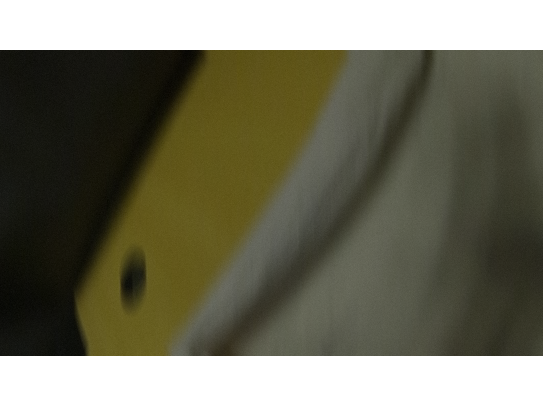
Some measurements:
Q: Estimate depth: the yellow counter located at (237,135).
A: 31.1 cm
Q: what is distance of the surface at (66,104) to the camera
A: 28.7 cm
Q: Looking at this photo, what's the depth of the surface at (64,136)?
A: 30.0 cm
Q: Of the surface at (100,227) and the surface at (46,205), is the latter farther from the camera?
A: no
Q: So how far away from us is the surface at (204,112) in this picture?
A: 36.2 cm
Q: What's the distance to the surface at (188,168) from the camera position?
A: 33.9 cm
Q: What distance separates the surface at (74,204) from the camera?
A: 34.2 cm
